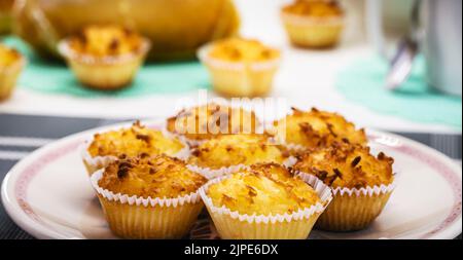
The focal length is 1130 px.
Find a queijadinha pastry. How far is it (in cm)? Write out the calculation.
Location: (263, 203)
Endpoints: (205, 202), (325, 205)
Size in pixels = √((325 - 205)² + (205 - 202)²) = 120 px
True size ≈ 6.6 cm
Distance from the camera = focal length · true size / size in pixels = 1130 · 6.6 / 120 = 62.1 cm
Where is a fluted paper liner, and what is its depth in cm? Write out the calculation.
Location: (268, 222)
Endpoints: (213, 220), (320, 214)
Size in pixels = √((320 - 213)² + (220 - 214)²) = 107 px
True size ≈ 5.9 cm
Distance from the camera = focal length · true size / size in pixels = 1130 · 5.9 / 107 = 62.3 cm
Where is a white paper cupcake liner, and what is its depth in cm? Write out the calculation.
Location: (277, 217)
Endpoints: (206, 206), (330, 200)
Size in pixels = √((330 - 206)² + (206 - 200)²) = 124 px
True size ≈ 7.0 cm
Distance from the camera = focal length · true size / size in pixels = 1130 · 7.0 / 124 = 63.8 cm
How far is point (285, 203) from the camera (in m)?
0.615
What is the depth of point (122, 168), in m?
0.645
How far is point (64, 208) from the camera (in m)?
0.665
